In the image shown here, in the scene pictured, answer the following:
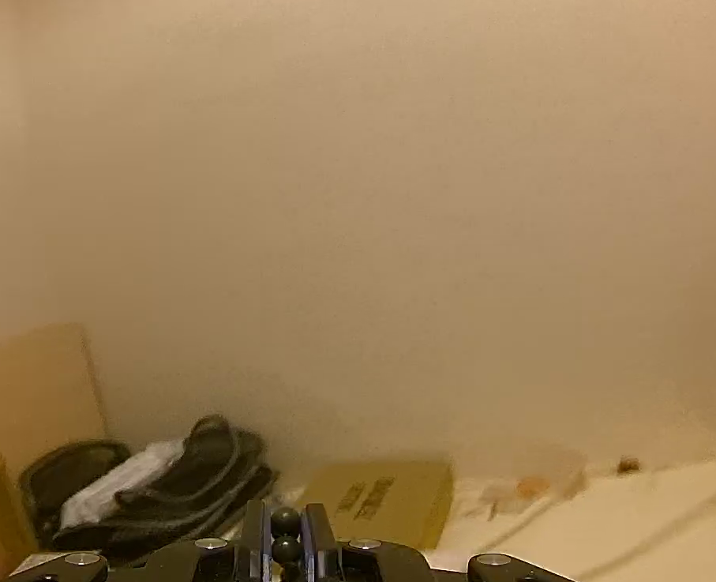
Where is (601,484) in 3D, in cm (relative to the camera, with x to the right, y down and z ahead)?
(52.3, 38.6, 112.2)

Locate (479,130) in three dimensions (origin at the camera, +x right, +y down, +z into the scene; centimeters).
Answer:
(25.4, -33.4, 117.6)

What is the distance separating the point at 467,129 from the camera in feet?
3.882

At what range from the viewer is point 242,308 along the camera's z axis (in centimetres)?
136.0

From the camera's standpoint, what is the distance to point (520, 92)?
1142 millimetres

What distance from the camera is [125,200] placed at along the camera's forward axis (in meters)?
1.403

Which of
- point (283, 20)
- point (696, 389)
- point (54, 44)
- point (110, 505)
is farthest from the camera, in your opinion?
point (54, 44)

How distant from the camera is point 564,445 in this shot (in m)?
1.201

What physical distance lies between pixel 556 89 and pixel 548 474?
2.677ft

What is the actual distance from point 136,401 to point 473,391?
2.846 feet

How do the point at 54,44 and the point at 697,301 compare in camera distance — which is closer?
the point at 697,301

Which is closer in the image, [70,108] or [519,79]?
[519,79]

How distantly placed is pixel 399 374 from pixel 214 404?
0.470 m

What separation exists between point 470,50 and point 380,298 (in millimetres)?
569

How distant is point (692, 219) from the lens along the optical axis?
1070 mm

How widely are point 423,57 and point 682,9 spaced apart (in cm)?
58.7

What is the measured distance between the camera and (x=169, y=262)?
4.570 feet

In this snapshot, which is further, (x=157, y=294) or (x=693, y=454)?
(x=157, y=294)

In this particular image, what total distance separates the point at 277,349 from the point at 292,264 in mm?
199

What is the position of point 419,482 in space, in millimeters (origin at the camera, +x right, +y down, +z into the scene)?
(130, 381, 1146)

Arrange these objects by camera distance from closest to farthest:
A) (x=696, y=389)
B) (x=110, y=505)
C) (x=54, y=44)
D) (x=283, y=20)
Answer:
(x=110, y=505) < (x=696, y=389) < (x=283, y=20) < (x=54, y=44)

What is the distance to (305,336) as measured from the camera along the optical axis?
132.9cm

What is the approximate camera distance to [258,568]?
0.085 metres
